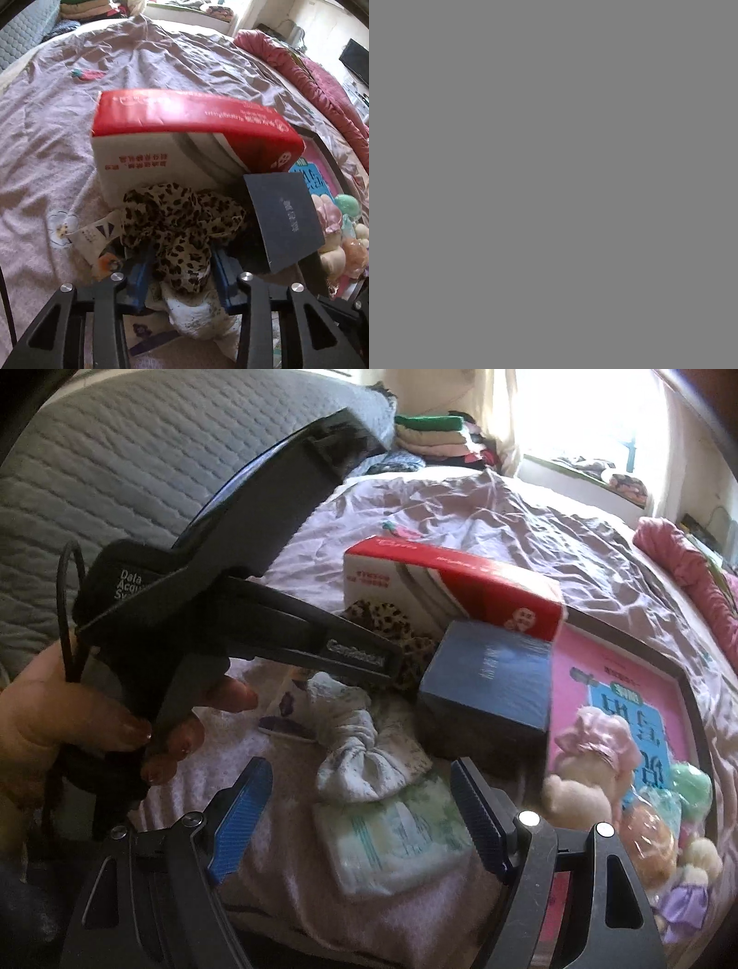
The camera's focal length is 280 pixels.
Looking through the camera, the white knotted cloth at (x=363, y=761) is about 5.8 inches away.
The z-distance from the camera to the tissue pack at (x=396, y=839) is 5.0 inches.
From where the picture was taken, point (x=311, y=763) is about 6.9 inches away.
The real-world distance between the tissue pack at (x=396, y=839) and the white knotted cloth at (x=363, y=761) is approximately 1.8 inches.
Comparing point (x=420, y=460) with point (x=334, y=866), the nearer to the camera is point (x=334, y=866).
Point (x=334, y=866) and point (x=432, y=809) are 2.3 inches apart.
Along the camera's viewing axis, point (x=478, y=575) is 7.2 inches out.
